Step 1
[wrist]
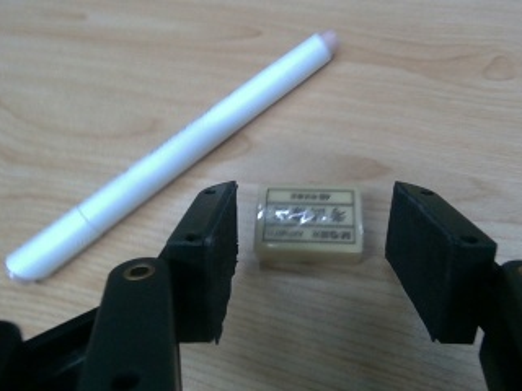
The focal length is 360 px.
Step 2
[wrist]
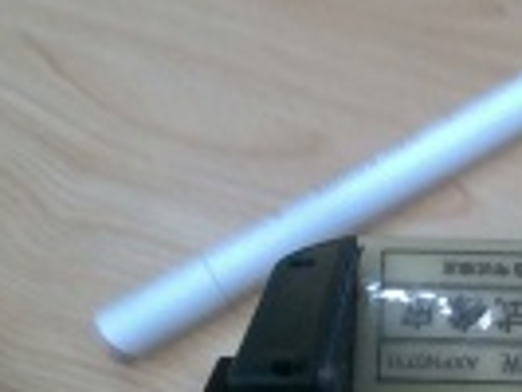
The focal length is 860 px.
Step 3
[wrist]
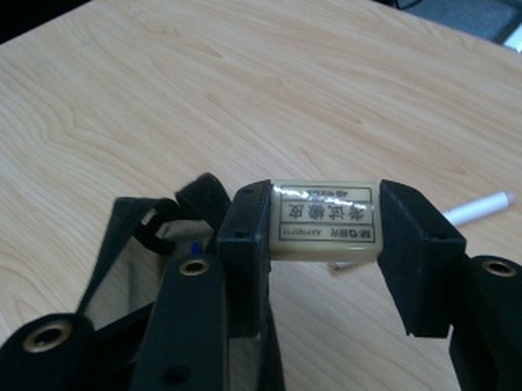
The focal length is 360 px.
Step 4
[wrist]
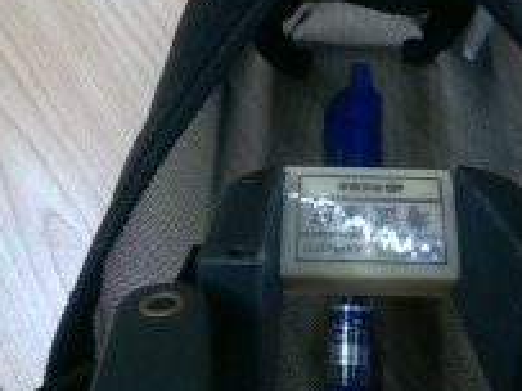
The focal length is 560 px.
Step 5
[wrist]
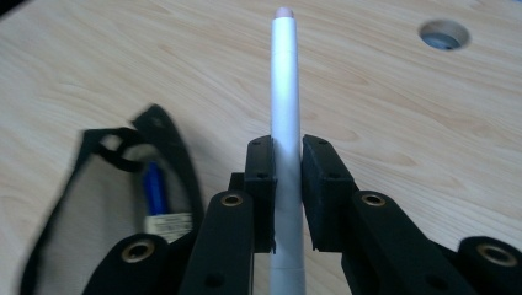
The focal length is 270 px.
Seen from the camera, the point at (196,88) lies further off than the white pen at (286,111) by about 0.187m.
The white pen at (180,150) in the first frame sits 0.128m from the camera.
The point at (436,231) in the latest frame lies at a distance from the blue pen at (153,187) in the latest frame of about 0.224m.
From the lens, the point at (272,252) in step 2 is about 0.192m away.
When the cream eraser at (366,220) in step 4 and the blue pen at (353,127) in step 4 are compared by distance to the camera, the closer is the cream eraser.
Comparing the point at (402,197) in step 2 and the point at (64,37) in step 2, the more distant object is the point at (64,37) in step 2.
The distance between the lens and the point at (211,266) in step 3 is 0.072m.
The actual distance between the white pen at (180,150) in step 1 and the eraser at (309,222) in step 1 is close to 0.054m.
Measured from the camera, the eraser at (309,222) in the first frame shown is 0.106m away.
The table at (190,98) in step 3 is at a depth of 0.356m.
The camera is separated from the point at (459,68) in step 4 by 0.171m.
